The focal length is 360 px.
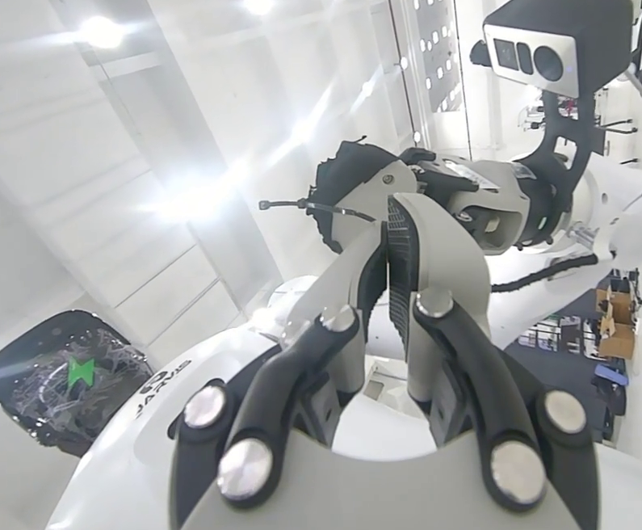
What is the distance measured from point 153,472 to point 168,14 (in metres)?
5.149

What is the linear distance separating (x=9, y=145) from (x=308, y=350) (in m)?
4.857

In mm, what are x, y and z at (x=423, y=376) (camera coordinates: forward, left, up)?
(91, -26, -27)

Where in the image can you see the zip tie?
(316, 208)

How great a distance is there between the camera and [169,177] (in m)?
4.940

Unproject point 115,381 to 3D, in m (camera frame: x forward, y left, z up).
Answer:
(0.636, 0.294, -0.165)

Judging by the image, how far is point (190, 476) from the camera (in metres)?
0.072

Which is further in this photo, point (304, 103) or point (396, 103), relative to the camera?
point (396, 103)

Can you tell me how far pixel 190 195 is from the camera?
5.159m

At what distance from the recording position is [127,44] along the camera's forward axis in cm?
424.2

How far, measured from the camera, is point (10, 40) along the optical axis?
11.780 ft

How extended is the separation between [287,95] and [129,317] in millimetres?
3670

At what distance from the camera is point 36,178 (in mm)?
4052

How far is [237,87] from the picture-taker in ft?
16.077

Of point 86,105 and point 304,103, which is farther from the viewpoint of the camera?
point 304,103

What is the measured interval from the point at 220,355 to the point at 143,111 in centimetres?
487.1

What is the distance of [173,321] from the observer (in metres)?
5.490

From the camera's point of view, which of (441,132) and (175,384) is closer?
(175,384)
